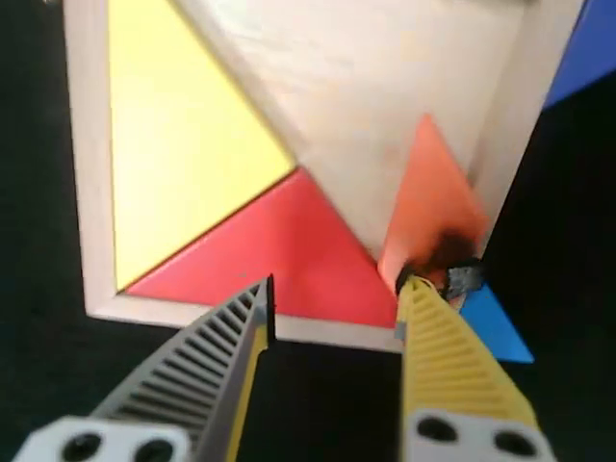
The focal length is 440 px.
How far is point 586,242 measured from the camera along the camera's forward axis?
139mm

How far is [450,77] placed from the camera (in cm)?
11.2

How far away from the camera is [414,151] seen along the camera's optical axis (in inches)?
4.76

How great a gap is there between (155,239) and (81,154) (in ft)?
0.10

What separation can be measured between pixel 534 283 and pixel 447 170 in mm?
55

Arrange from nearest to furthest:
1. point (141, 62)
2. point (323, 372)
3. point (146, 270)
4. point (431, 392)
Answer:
point (431, 392)
point (141, 62)
point (146, 270)
point (323, 372)

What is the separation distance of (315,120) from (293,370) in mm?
88

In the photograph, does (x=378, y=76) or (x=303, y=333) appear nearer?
(x=378, y=76)

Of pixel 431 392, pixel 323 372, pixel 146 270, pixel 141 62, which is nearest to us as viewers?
pixel 431 392

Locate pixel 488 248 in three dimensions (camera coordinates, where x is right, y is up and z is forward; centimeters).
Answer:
(6.1, -0.7, 14.0)

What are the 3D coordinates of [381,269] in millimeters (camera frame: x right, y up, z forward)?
(26, -14, 137)

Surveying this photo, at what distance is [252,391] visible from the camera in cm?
16.0

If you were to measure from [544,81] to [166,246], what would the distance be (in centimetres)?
11.2

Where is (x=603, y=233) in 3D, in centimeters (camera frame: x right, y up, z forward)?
(9.6, -0.3, 13.8)

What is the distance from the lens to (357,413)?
0.543 feet

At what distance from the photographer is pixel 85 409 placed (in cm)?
16.4

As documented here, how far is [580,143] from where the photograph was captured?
0.410 ft

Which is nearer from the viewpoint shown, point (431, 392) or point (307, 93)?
point (431, 392)

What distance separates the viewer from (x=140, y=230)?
0.423 feet

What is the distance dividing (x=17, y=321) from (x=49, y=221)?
42 mm

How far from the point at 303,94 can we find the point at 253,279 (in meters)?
0.06

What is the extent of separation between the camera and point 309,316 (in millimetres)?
142
